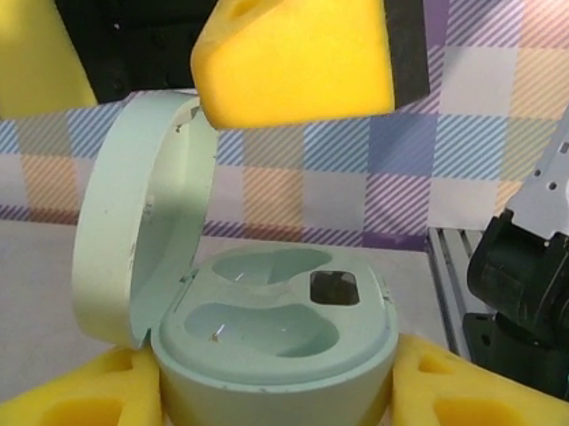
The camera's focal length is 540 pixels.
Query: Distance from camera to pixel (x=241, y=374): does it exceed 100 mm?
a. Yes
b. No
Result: b. No
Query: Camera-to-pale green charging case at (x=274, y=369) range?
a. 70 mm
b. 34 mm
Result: a. 70 mm
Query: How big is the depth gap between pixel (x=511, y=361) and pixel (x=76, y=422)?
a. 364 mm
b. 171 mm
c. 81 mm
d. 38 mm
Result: a. 364 mm
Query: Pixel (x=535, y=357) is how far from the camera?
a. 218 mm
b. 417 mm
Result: b. 417 mm
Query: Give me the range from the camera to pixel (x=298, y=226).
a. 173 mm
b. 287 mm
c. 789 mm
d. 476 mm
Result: c. 789 mm
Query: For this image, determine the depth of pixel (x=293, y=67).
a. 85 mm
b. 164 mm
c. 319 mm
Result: a. 85 mm
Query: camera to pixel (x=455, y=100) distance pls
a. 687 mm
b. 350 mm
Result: a. 687 mm
